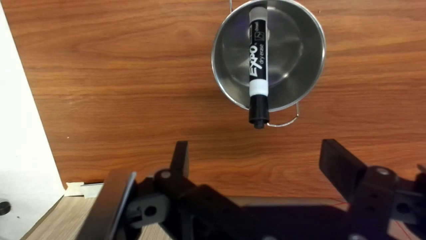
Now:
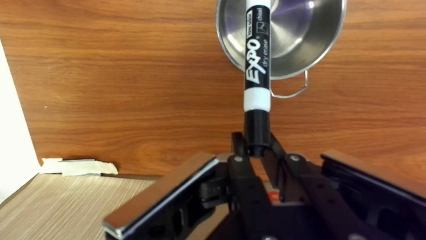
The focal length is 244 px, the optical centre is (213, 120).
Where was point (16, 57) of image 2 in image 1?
[41, 96]
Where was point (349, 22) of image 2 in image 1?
[338, 50]
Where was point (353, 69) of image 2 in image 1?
[346, 92]
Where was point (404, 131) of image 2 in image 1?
[401, 146]
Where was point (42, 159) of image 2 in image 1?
[66, 183]
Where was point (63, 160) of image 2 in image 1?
[85, 184]
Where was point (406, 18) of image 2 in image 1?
[391, 43]
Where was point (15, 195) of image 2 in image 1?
[44, 217]
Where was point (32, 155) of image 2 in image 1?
[57, 180]
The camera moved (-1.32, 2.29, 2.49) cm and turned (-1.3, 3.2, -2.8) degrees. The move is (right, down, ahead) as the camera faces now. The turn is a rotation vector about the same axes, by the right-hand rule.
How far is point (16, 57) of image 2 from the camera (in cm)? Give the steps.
Same point in image 1: (41, 96)
Lens distortion: small
Corrected for the turn = (41, 96) rotated by (1.3, -3.2, 2.8) degrees = (21, 80)
Disparity in y = 80 - 57 = 23 px
Pixels from centre = 80 - 120 = -40 px
Depth = (focal length * move down - pixels from centre * move ahead) / disparity = (244 * 2.29 - (-40) * 2.49) / 23 = (558.76 - (-99.6)) / 23 = 658.36 / 23 = 28.6 cm
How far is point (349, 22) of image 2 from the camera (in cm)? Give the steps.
Same point in image 1: (338, 50)
Lens distortion: small
Corrected for the turn = (338, 50) rotated by (1.3, -3.2, 2.8) degrees = (325, 52)
Disparity in y = 52 - 22 = 30 px
Pixels from centre = 52 - 120 = -68 px
Depth = (focal length * move down - pixels from centre * move ahead) / disparity = (244 * 2.29 - (-68) * 2.49) / 30 = (558.76 - (-169.32)) / 30 = 728.08 / 30 = 24.3 cm
